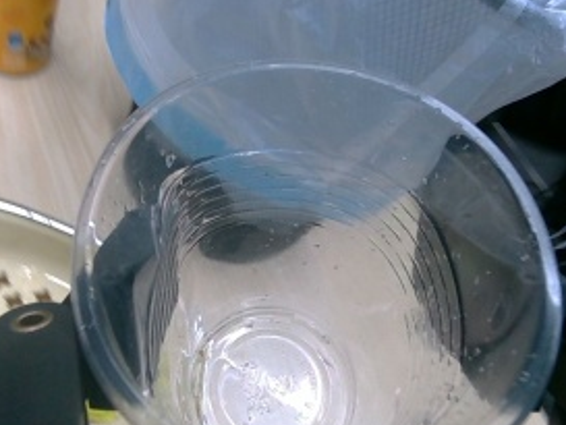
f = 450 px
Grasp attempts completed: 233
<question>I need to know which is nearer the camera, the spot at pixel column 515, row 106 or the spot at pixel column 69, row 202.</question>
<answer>The spot at pixel column 69, row 202</answer>
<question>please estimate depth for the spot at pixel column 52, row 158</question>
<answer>33.9cm</answer>
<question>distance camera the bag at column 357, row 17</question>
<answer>17.9cm</answer>
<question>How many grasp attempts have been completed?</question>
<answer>233 grasp attempts</answer>
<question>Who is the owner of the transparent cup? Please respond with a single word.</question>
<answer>Unknown</answer>
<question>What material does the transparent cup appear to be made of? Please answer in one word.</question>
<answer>Plastic</answer>
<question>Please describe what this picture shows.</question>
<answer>The picture shows a close view into a transparent cup with ridged sides, with a translucent bluish-grey bag behind it and part of an orange object in the upper left corner.</answer>
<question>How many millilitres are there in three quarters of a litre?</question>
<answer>There are 750 millilitres in three quarters of a litre.</answer>
